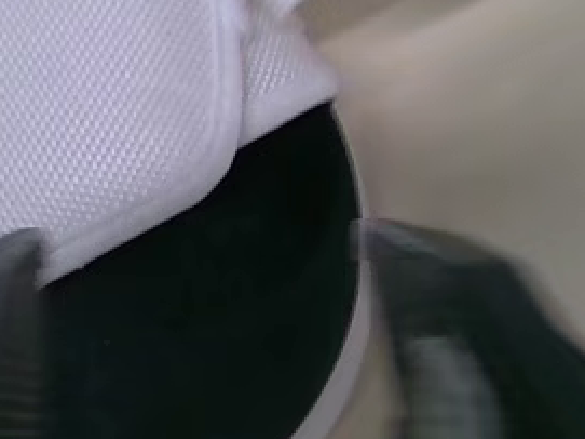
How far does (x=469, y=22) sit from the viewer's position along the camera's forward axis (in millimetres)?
212

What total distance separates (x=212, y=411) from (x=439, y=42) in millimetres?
111

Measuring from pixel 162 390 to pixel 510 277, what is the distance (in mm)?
76

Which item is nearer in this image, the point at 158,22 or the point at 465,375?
the point at 465,375

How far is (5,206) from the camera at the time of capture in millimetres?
140

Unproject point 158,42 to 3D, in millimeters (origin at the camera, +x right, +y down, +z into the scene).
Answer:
(-24, -31, 147)

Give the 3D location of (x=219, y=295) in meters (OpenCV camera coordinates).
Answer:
(-0.013, 0.013, 0.150)

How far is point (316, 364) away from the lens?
5.78 inches

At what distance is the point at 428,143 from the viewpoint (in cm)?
19.5

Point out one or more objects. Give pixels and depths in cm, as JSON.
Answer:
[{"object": "sole", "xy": [201, 364], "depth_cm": 14.5}]

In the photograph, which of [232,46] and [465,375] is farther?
[232,46]

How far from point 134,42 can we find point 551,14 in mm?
112

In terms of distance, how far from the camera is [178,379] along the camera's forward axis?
0.144 meters

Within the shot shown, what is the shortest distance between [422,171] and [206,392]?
7.5 centimetres

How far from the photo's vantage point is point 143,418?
0.141m

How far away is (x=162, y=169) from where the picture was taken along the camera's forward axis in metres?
0.142

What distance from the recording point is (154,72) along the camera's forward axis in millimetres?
145
